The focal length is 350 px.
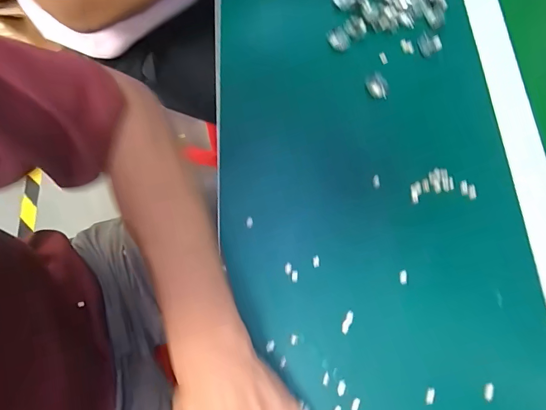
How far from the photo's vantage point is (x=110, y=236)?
19.52 inches

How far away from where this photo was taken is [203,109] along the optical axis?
2.158 ft

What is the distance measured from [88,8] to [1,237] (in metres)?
0.250

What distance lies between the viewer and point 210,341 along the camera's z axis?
26.0cm

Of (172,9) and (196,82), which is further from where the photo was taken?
(196,82)

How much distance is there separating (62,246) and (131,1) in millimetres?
314

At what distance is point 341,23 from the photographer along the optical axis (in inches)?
16.03

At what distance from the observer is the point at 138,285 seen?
481mm

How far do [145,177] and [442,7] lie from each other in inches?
15.59

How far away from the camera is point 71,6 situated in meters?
0.361

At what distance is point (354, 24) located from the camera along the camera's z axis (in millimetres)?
405

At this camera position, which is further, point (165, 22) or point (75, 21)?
point (165, 22)

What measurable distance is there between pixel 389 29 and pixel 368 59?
4.7 centimetres

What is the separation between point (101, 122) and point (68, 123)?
0.067 feet

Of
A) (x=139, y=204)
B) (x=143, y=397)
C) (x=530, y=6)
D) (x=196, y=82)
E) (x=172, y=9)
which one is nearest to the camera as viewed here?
(x=139, y=204)

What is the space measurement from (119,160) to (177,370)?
0.162 m

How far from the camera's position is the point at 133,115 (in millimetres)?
275

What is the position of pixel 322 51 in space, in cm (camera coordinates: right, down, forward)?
(5.6, -17.4, 40.1)

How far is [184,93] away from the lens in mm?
621

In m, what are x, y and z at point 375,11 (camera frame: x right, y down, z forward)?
(0.119, -0.225, 0.408)

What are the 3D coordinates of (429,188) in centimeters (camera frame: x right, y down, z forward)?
(15.7, -1.6, 35.5)

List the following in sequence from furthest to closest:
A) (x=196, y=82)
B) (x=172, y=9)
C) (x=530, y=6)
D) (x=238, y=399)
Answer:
(x=530, y=6)
(x=196, y=82)
(x=172, y=9)
(x=238, y=399)

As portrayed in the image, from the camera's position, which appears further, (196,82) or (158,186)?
(196,82)
